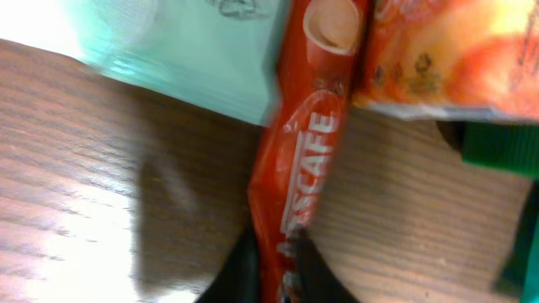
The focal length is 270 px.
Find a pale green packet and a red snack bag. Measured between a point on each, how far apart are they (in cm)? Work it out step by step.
Pale green packet: at (189, 49), depth: about 7.3 cm
Red snack bag: at (318, 54), depth: about 7.7 cm
Difference in the image plane: about 3.5 cm
Depth difference = 7.7 - 7.3 = 0.4 cm
Total distance = sqrt(difference in the image plane^2 + depth difference^2) = sqrt(3.5^2 + 0.4^2) = 3.5 cm
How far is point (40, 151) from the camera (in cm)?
8.2
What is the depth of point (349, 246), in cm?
10.8
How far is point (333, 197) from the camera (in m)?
0.10
